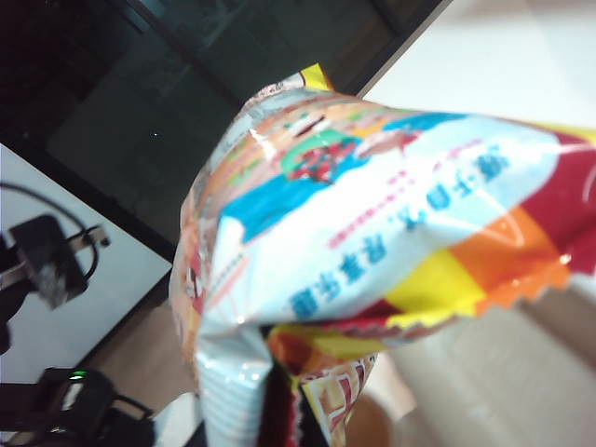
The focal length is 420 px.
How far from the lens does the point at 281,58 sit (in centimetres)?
285.9

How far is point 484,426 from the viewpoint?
26.7 centimetres

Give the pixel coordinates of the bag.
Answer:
(372,213)

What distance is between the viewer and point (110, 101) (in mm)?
2687

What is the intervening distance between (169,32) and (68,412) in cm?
266.1

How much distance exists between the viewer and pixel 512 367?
10.94 inches

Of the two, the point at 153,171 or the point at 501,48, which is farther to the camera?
the point at 153,171

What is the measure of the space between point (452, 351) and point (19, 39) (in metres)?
2.938

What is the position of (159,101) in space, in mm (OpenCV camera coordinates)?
(-933, -781, 2763)

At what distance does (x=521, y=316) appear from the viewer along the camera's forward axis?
0.966ft

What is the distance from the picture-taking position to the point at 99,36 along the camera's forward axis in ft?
8.346

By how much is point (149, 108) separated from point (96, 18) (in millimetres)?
574

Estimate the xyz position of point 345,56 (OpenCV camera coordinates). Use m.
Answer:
(0.290, -1.154, 2.956)

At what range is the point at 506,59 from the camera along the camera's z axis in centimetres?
50.9

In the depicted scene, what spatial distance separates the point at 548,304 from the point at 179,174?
9.432 ft

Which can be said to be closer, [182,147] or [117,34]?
[117,34]

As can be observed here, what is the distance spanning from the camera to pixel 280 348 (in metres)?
0.066

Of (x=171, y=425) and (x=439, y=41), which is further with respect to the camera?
(x=439, y=41)
